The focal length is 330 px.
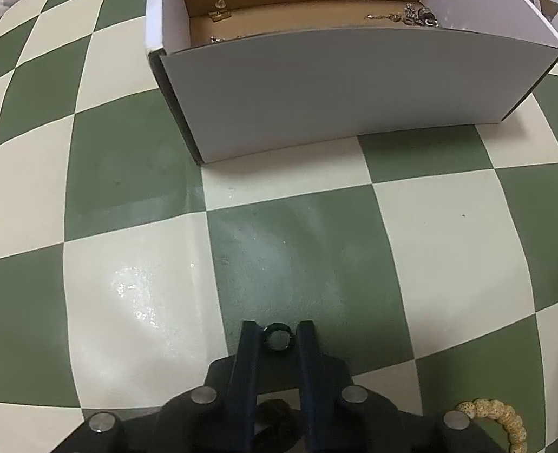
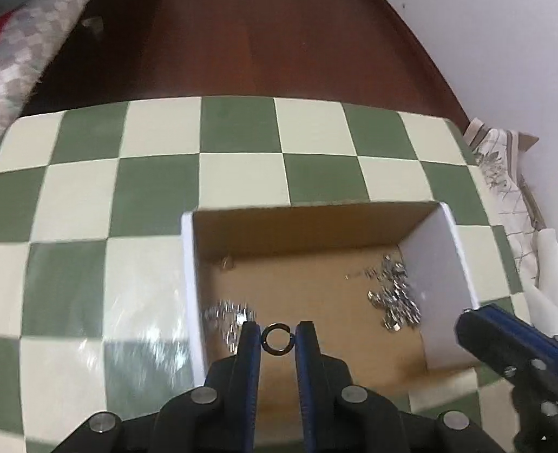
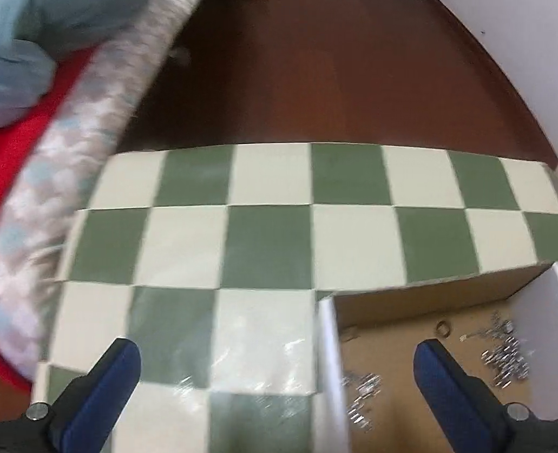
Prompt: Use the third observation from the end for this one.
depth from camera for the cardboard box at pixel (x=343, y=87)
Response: 0.117 meters

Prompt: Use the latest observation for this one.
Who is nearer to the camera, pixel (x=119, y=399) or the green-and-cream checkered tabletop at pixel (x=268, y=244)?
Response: pixel (x=119, y=399)

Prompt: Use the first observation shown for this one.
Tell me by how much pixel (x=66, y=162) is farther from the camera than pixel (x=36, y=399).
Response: 0.038 meters

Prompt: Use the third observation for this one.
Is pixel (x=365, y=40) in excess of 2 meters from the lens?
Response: no

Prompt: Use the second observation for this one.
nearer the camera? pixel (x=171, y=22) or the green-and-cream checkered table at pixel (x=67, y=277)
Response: the green-and-cream checkered table at pixel (x=67, y=277)

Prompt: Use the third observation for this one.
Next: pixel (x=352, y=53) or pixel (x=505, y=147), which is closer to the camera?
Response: pixel (x=505, y=147)

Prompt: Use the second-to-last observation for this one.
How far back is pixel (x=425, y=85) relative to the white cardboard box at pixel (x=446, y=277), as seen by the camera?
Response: 0.995 meters

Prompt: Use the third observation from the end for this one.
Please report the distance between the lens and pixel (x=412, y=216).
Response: 0.144 meters

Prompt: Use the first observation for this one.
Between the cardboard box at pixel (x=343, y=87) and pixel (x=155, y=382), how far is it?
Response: 0.141 meters

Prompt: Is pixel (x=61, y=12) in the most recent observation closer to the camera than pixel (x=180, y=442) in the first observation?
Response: no

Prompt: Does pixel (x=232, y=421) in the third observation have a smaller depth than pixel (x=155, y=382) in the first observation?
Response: no

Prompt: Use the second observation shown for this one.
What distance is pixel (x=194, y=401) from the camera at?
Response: 0.075 meters

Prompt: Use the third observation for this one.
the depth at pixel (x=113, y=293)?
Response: 0.260 meters

